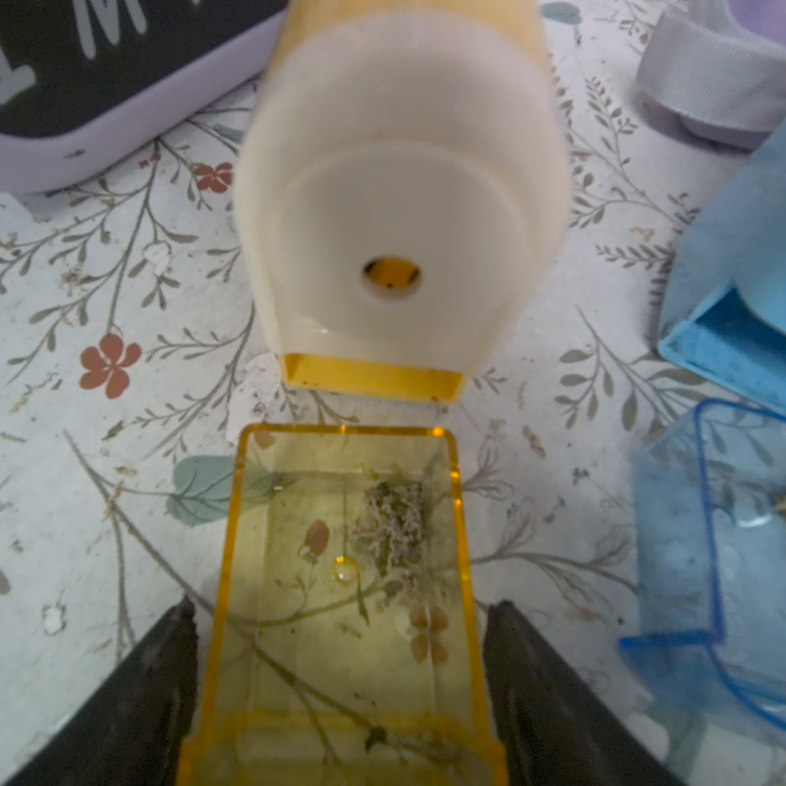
in gripper frame, up/down to the yellow pencil sharpener @ 400,204? (in m)
Answer: 0.082m up
What does the arm have to do, in the gripper's frame, to bring its fingertips to the shavings @ 390,525? (in m)
Answer: 0.011m to the right, 0.010m up and 0.021m forward
how far left-right is the yellow pencil sharpener @ 400,204 relative to the hand
(in m)
Answer: 0.006m to the right
